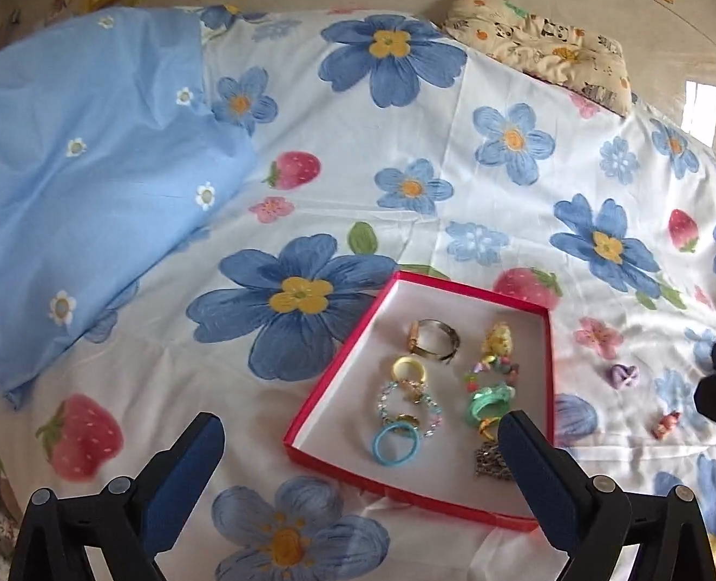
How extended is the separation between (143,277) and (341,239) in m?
0.324

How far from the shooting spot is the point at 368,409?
29.6 cm

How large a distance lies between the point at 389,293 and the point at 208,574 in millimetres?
373

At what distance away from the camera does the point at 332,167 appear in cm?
64.5

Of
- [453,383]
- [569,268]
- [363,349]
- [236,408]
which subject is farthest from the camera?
[569,268]

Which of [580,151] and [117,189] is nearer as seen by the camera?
[117,189]

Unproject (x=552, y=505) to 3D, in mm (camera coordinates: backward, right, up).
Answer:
(-65, 53, -57)

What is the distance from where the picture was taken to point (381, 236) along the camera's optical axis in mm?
547

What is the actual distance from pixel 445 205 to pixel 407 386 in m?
0.396

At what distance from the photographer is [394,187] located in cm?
61.5

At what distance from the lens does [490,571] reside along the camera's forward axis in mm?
149

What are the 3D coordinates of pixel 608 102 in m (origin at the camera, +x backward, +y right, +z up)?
(-0.483, 0.537, 0.427)

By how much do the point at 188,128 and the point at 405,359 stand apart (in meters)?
0.621

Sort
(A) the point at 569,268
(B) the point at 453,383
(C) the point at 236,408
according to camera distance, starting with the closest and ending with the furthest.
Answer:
(C) the point at 236,408
(B) the point at 453,383
(A) the point at 569,268

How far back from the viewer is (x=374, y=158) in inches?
24.55

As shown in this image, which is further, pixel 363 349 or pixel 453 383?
pixel 363 349

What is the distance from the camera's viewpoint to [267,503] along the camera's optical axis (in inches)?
8.26

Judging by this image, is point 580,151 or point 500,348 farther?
point 580,151

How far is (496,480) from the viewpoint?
226mm

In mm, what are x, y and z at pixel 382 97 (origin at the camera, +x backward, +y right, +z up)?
(-564, 45, 373)

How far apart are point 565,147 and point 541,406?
0.550 m

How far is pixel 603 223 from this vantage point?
57.1 cm

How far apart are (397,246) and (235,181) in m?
0.351
